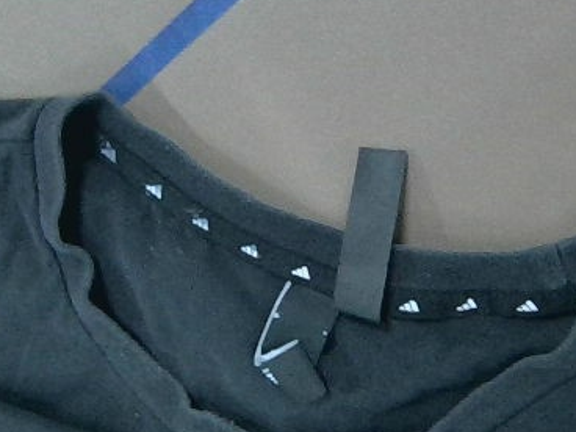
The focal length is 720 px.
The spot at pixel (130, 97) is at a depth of two hundred fifty-eight millimetres.
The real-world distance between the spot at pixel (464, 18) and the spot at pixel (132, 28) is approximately one hundred twelve millimetres.
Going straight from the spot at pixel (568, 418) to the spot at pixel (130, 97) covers one hundred eighty-three millimetres.
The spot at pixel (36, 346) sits two hundred seventy-seven millimetres from the camera.
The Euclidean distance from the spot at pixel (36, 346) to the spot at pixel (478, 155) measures one hundred seventy-seven millimetres.
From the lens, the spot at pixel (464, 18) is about two hundred twenty-five millimetres away.
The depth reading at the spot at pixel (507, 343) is two hundred thirty-two millimetres.
